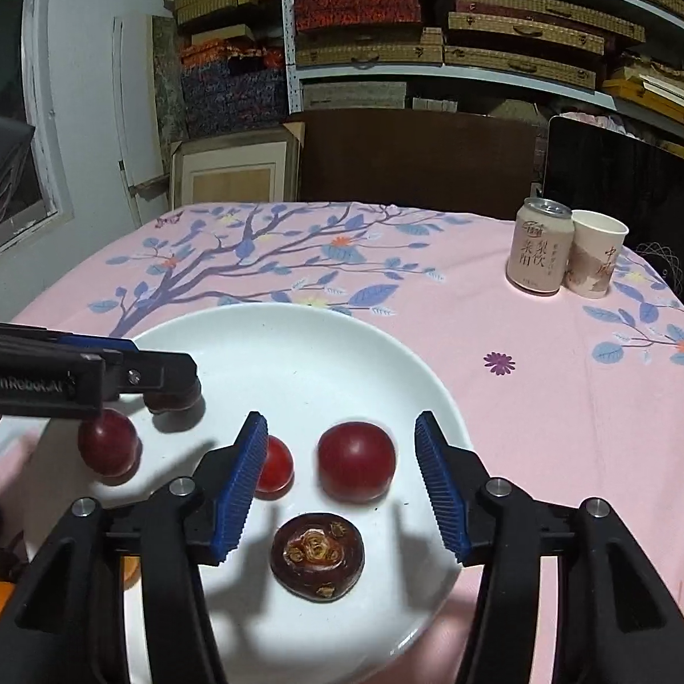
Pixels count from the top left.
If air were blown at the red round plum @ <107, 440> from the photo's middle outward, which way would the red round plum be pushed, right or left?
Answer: Left
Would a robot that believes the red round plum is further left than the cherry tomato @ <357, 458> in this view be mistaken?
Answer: No
